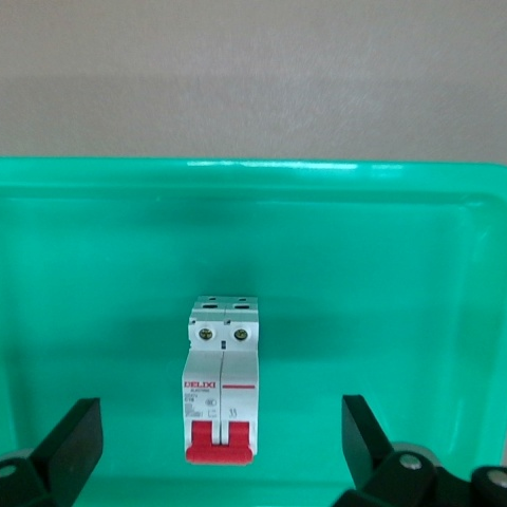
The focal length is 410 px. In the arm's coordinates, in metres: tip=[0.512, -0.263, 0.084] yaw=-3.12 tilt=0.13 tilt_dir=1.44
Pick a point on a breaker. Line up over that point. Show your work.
Breaker: pixel (222, 370)
Where the gripper would land: (225, 369)
Error right in the image: about -0.002 m
Error up in the image: about -0.002 m
Image right, in the arm's axes = (cos(yaw), sin(yaw)) = (cos(-3.12), sin(-3.12)) = (-1.000, -0.022)
Image up, in the arm's axes = (-sin(yaw), cos(yaw)) = (0.022, -1.000)
Move = error right * image right + error up * image up = -0.002 * (-1.000, -0.022) + (-0.002) * (0.022, -1.000) = (0.002, 0.002) m
Goal = tip + move = (0.512, -0.263) + (0.002, 0.002) = (0.514, -0.261) m
Distance to move = sqrt(0.002^2 + 0.002^2) = 0.003 m
Lined up before moving (within 0.02 m)? 0.003 < 0.02, so yes
